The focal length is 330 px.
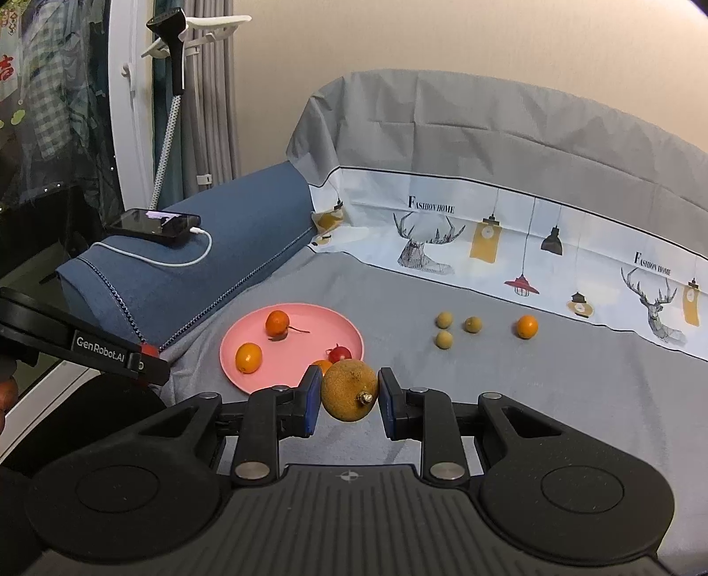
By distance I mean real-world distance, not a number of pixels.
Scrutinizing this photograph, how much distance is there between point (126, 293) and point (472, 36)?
957 mm

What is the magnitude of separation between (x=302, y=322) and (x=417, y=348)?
180 mm

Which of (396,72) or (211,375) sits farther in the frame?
(396,72)

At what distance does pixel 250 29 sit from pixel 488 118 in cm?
87.7

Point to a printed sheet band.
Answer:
(531, 239)

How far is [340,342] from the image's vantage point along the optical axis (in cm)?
47.7

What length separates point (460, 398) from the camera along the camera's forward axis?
400 mm

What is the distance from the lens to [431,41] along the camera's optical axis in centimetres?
68.6

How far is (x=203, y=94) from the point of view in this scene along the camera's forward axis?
840mm

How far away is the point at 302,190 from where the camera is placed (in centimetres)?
71.6

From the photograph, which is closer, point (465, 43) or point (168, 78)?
point (465, 43)

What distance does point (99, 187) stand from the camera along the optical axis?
1471 mm

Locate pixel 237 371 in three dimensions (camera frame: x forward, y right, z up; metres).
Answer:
(0.416, -0.152, -0.099)

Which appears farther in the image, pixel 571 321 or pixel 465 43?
pixel 465 43

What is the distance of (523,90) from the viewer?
1.906 feet

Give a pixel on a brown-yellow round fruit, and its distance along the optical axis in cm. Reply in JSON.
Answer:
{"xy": [349, 390], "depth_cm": 12.5}

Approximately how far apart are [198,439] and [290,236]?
2.117 ft

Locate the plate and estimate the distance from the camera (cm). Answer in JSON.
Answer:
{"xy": [283, 372], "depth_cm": 42.6}

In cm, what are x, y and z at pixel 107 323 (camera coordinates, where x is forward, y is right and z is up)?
(31.6, -29.0, -3.2)

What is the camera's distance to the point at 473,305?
1.907ft
